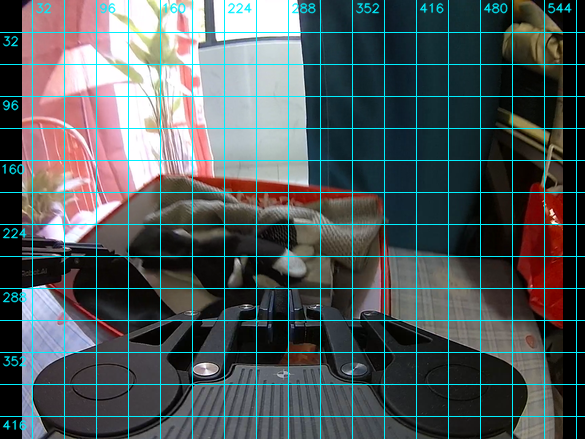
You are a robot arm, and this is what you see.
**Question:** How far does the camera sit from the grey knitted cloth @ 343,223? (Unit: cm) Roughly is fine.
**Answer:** around 23 centimetres

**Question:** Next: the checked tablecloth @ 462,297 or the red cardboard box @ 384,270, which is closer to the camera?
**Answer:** the red cardboard box

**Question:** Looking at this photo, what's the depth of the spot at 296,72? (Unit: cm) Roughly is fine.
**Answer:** around 155 centimetres

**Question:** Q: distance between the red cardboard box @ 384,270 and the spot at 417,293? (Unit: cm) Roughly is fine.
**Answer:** around 18 centimetres

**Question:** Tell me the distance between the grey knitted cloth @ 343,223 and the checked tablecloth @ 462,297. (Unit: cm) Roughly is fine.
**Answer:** around 24 centimetres

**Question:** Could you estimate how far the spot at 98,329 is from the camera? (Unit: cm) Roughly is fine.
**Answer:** around 14 centimetres

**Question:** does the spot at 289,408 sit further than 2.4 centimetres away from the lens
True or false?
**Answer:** true

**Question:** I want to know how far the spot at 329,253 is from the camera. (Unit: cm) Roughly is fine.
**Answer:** around 22 centimetres

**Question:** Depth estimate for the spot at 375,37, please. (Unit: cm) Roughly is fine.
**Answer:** around 23 centimetres

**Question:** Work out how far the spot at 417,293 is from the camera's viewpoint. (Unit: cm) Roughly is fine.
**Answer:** around 31 centimetres

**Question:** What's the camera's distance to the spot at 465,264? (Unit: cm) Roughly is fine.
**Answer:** around 35 centimetres

